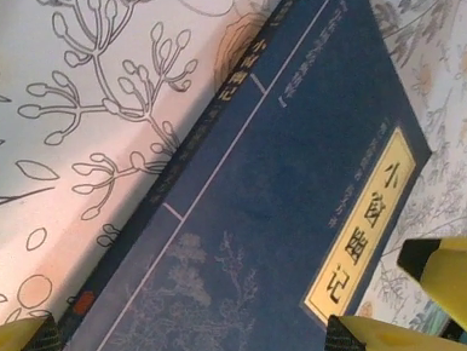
A hand reaching in from which edge of the photo is less likely to knock the flower-printed table cloth seen at (15, 41), left or right? right
Using clock directions with 12 straight ahead, is the flower-printed table cloth seen at (15, 41) nearer 9 o'clock or 3 o'clock for someone in front of the camera facing it? 3 o'clock
